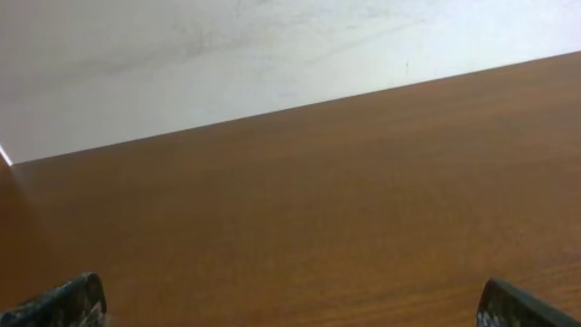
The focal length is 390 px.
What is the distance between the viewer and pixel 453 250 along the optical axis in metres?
0.306

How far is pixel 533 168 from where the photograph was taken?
368mm

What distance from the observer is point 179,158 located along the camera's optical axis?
56.2 centimetres

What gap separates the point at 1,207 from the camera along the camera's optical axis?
55.6 cm

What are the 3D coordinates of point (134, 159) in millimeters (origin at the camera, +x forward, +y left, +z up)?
(592, 235, 6)

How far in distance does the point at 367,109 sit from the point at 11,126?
590 mm

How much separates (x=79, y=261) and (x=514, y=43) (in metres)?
0.639

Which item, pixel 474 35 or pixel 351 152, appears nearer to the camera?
pixel 351 152

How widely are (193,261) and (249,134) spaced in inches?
9.91

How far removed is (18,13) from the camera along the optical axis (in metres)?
0.564

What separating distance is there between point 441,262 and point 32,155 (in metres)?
0.696

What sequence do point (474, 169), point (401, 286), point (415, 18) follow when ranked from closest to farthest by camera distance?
point (401, 286), point (474, 169), point (415, 18)

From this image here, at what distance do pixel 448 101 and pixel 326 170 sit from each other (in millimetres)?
211

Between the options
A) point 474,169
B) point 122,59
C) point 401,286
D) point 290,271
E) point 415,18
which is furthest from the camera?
point 122,59

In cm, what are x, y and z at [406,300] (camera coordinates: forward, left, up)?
(27.9, -8.4, -9.8)

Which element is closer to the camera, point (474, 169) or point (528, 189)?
point (528, 189)

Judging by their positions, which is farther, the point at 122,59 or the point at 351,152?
the point at 122,59

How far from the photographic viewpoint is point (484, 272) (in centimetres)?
28.2

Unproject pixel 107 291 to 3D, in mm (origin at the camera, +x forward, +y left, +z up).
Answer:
(358, 167, -117)

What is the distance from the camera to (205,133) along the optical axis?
618mm

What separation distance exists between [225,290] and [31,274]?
227 millimetres

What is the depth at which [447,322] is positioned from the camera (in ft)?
0.842

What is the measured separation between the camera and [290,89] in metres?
0.612
